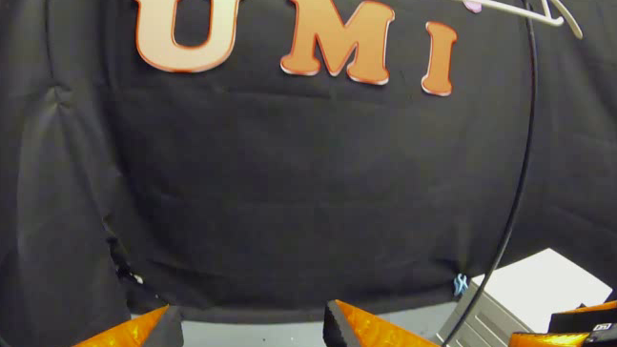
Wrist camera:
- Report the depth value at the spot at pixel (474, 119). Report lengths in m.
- 0.902 m
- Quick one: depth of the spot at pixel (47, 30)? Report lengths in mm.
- 516 mm
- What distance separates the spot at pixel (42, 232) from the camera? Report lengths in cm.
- 48.3 cm
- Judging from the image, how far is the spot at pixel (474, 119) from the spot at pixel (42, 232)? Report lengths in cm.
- 128.0 cm
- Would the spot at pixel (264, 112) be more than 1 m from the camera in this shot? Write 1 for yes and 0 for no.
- 0
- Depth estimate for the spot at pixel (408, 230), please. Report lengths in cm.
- 99.2 cm
